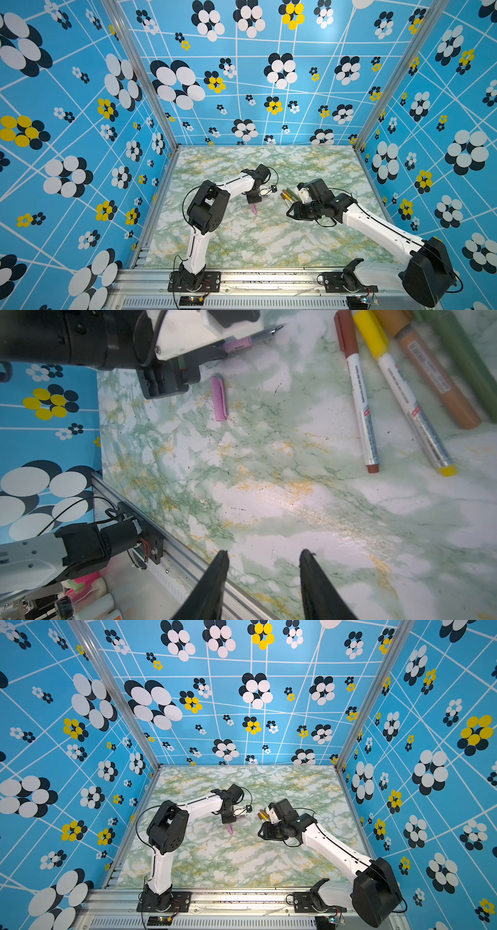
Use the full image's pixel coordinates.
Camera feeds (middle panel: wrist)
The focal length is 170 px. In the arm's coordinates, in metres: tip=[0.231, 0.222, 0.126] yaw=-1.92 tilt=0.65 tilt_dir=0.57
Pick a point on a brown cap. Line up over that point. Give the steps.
Brown cap: pixel (347, 335)
Going straight down, the gripper lands at: (313, 500)
Error right in the picture ~ 0.029 m
Error up in the picture ~ 0.148 m
Picture right, in the arm's axes = (cos(yaw), sin(yaw)) = (cos(-1.92), sin(-1.92)) = (-0.342, -0.940)
Picture up, in the arm's axes = (-sin(yaw), cos(yaw)) = (0.940, -0.342)
Move = error right * picture right + error up * picture up = 0.029 * (-0.342, -0.940) + 0.148 * (0.940, -0.342) = (0.129, -0.078) m
Target = tip + move = (0.231, 0.222) + (0.129, -0.078) = (0.360, 0.144) m
Distance to move = sqrt(0.129**2 + (-0.078)**2) = 0.151 m
Lined up to begin with (within 0.02 m)? 0.151 >= 0.02, so no
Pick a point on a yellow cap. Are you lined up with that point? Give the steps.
Yellow cap: pixel (372, 333)
Going straight down, the gripper lands at: (313, 500)
Error right in the picture ~ 0.048 m
Error up in the picture ~ 0.144 m
Picture right, in the arm's axes = (cos(yaw), sin(yaw)) = (cos(-1.92), sin(-1.92)) = (-0.342, -0.940)
Picture up, in the arm's axes = (-sin(yaw), cos(yaw)) = (0.940, -0.342)
Move = error right * picture right + error up * picture up = 0.048 * (-0.342, -0.940) + 0.144 * (0.940, -0.342) = (0.119, -0.094) m
Target = tip + move = (0.231, 0.222) + (0.119, -0.094) = (0.350, 0.128) m
Distance to move = sqrt(0.119**2 + (-0.094)**2) = 0.152 m
Lined up (within 0.02 m)? 0.152 >= 0.02, so no
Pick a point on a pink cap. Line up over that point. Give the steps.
Pink cap: pixel (219, 399)
Going straight down, the gripper lands at: (313, 500)
Error right in the picture ~ -0.128 m
Error up in the picture ~ 0.116 m
Picture right, in the arm's axes = (cos(yaw), sin(yaw)) = (cos(-1.92), sin(-1.92)) = (-0.342, -0.940)
Picture up, in the arm's axes = (-sin(yaw), cos(yaw)) = (0.940, -0.342)
Move = error right * picture right + error up * picture up = -0.128 * (-0.342, -0.940) + 0.116 * (0.940, -0.342) = (0.153, 0.081) m
Target = tip + move = (0.231, 0.222) + (0.153, 0.081) = (0.384, 0.303) m
Distance to move = sqrt(0.153**2 + 0.081**2) = 0.173 m
Lined up to begin with (within 0.02 m)? 0.173 >= 0.02, so no
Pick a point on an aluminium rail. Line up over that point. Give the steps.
Aluminium rail: pixel (172, 551)
Going straight down, the gripper lands at: (313, 500)
Error right in the picture ~ -0.289 m
Error up in the picture ~ -0.152 m
Picture right, in the arm's axes = (cos(yaw), sin(yaw)) = (cos(-1.92), sin(-1.92)) = (-0.342, -0.940)
Picture up, in the arm's axes = (-sin(yaw), cos(yaw)) = (0.940, -0.342)
Move = error right * picture right + error up * picture up = -0.289 * (-0.342, -0.940) + (-0.152) * (0.940, -0.342) = (-0.044, 0.324) m
Target = tip + move = (0.231, 0.222) + (-0.044, 0.324) = (0.187, 0.546) m
Distance to move = sqrt((-0.044)**2 + 0.324**2) = 0.327 m
Lined up to begin with (within 0.02 m)? 0.327 >= 0.02, so no
